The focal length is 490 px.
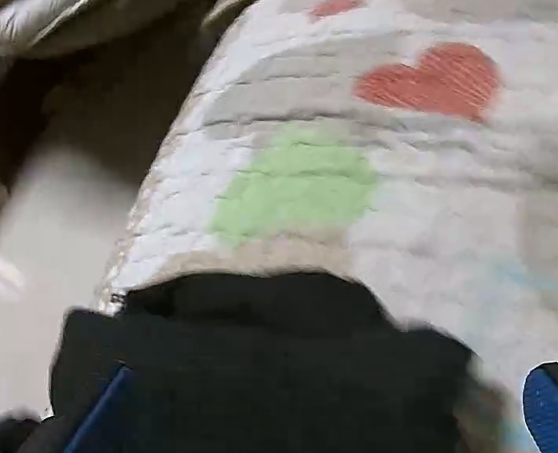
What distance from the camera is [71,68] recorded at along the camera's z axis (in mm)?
1139

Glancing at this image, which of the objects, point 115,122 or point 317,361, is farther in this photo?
point 115,122

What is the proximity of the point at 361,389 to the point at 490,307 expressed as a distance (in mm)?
87

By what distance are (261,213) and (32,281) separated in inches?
30.42

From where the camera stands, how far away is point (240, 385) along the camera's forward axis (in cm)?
17.6

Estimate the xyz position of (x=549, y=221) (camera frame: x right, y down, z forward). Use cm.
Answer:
(13.8, -0.2, 22.0)

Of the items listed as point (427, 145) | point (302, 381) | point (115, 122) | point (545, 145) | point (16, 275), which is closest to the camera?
point (302, 381)

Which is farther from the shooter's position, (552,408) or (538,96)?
(538,96)

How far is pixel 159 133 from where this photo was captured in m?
0.97

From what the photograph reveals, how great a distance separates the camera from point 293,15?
1.266ft

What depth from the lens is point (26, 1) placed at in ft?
1.87

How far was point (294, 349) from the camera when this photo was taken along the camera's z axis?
0.19 meters

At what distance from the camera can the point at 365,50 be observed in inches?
12.83

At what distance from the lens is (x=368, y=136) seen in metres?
0.28

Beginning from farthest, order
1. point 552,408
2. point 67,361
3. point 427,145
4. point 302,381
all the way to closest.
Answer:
point 427,145, point 67,361, point 302,381, point 552,408

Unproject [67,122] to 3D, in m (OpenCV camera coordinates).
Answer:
(-0.549, -0.263, 1.141)

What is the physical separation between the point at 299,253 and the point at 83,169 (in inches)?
34.52

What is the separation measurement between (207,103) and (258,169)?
0.339 feet

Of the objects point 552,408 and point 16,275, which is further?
point 16,275

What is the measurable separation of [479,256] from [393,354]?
85 mm

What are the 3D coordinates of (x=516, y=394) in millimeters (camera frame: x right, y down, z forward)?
(105, 76, 188)

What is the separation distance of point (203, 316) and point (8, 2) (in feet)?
2.14

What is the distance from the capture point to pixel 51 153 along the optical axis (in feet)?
3.58
